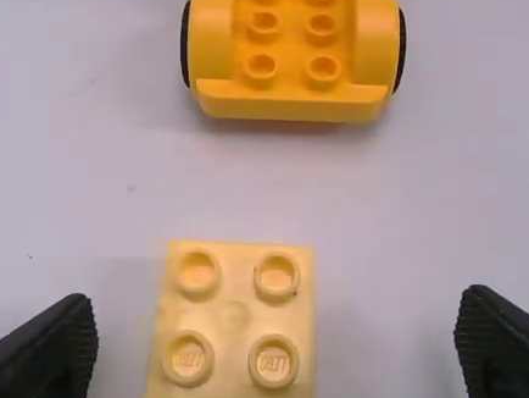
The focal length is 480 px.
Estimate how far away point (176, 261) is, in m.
0.099
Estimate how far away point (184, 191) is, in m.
0.133
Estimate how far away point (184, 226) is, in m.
0.127
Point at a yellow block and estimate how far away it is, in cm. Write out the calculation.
Location: (230, 346)
Edge pixels: (154, 336), (315, 336)
Span in pixels = 315 − 154 = 161 px
Physical span ≈ 3.1 cm
Distance = focal length × physical span / span in pixels = 480 × 3.1 / 161 = 9.2 cm
